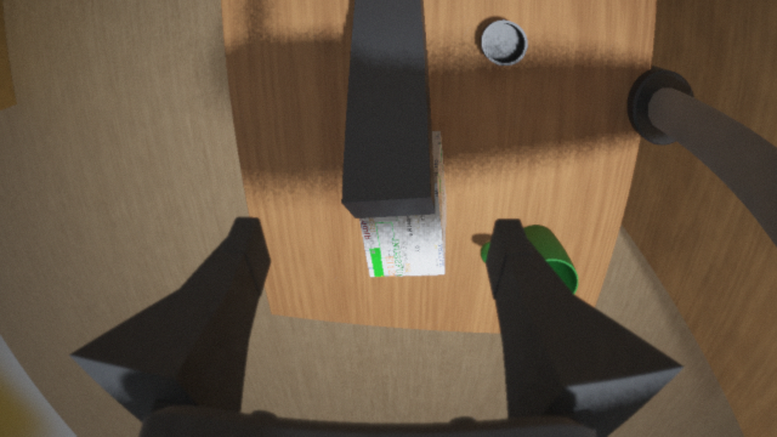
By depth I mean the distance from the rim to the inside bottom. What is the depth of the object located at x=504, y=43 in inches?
1
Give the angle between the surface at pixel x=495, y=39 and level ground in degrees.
0
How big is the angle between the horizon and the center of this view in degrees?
61
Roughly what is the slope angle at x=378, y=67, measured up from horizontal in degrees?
45
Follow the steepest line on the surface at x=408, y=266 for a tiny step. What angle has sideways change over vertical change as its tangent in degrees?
90
